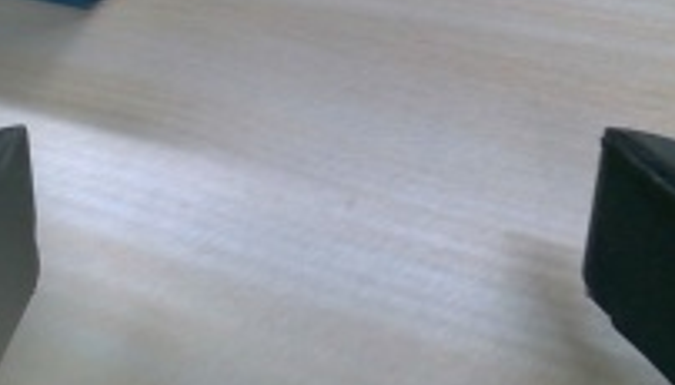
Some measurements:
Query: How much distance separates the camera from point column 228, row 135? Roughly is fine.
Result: 130 mm
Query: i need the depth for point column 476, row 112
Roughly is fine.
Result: 131 mm
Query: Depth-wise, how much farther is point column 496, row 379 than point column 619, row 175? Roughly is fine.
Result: 26 mm
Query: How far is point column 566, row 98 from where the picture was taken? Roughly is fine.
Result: 131 mm
